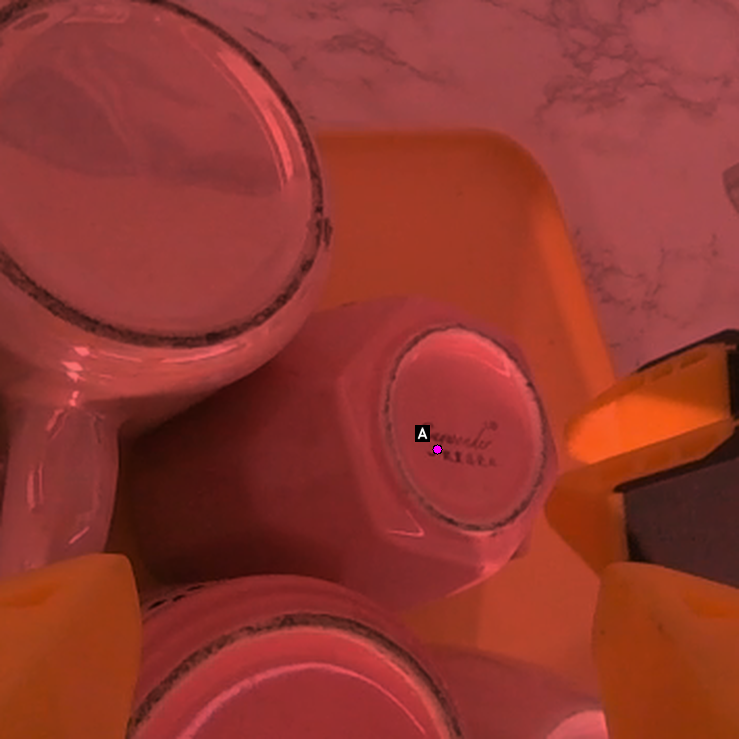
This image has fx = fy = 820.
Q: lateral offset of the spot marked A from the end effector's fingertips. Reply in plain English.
Maybe 1.4 cm right.
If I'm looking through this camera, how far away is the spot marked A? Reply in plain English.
Roughly 17.7 cm from the viewpoint.
